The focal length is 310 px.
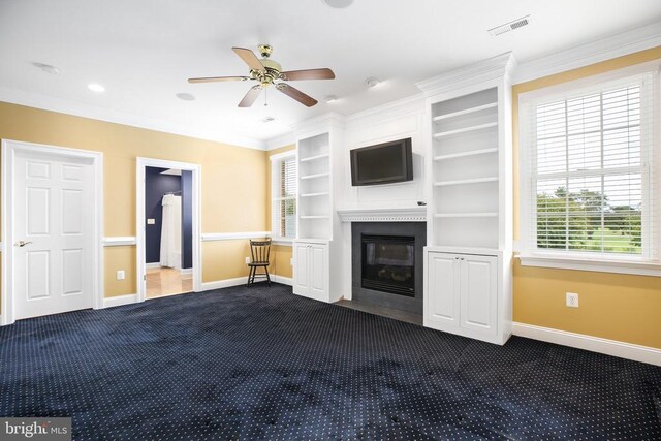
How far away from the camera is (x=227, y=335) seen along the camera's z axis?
3406 mm

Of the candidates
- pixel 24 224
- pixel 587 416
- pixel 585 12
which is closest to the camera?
pixel 587 416

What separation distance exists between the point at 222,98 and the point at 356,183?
7.00 ft

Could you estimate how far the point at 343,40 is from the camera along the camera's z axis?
2.80 metres

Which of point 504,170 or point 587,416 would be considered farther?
point 504,170

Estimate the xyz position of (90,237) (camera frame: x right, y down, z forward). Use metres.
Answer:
(-3.37, 0.23, 4.40)

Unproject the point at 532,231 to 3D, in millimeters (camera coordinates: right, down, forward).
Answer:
(2102, 118, 3258)

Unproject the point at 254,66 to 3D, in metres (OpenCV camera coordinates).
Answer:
(-0.63, -1.27, 2.58)

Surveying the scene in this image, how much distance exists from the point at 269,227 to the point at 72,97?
3.59m

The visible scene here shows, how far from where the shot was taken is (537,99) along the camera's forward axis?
127 inches

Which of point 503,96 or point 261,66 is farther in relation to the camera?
point 503,96

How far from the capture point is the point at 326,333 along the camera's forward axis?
3465mm

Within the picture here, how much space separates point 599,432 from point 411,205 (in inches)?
110

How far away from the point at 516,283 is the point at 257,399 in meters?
2.76

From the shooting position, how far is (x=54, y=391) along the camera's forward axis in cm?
225

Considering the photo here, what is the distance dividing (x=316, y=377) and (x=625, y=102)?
11.7 feet

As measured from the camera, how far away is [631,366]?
260cm

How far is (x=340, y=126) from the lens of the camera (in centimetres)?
489

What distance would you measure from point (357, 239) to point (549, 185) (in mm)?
2524

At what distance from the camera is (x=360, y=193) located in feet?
15.6

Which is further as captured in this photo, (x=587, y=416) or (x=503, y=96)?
(x=503, y=96)

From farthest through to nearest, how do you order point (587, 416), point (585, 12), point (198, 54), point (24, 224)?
point (24, 224), point (198, 54), point (585, 12), point (587, 416)

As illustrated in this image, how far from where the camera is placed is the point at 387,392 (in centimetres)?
222
